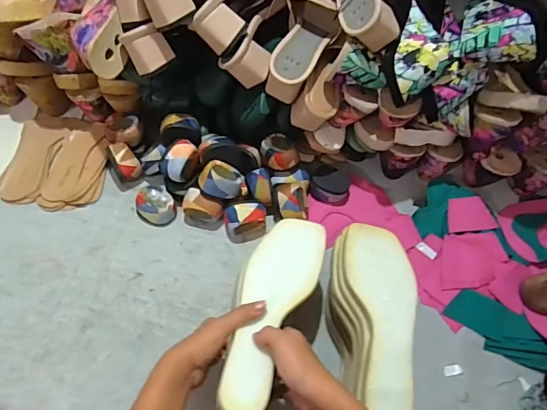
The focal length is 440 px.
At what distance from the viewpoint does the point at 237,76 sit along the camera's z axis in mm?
625

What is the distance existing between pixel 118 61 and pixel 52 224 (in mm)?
262

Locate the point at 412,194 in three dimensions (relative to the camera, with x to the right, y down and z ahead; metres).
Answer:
(0.228, -0.017, 0.726)

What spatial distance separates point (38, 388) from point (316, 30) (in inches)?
23.50

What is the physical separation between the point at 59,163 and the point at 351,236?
488 millimetres

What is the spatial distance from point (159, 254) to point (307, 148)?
0.298m

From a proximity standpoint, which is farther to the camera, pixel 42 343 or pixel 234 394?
pixel 42 343

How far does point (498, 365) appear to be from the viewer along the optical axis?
0.594m

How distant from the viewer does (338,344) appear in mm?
585

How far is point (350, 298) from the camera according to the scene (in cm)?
51.7

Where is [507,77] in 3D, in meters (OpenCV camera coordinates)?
(0.345, -0.189, 0.651)

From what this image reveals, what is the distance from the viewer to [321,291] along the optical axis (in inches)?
24.79

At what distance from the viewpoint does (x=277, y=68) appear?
582mm

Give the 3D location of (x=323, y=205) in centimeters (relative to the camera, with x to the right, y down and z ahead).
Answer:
(7.9, 0.0, 71.1)

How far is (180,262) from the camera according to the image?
0.640 meters

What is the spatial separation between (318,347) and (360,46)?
1.328 feet

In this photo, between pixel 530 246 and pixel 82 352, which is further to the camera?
pixel 530 246

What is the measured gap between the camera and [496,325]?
0.615m

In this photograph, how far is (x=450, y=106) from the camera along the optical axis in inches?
23.60

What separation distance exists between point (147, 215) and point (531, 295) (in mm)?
563

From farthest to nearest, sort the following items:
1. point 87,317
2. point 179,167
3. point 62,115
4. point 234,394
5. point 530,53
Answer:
1. point 62,115
2. point 179,167
3. point 87,317
4. point 530,53
5. point 234,394

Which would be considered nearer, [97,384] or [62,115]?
[97,384]

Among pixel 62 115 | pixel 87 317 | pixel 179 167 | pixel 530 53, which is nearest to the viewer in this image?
pixel 530 53
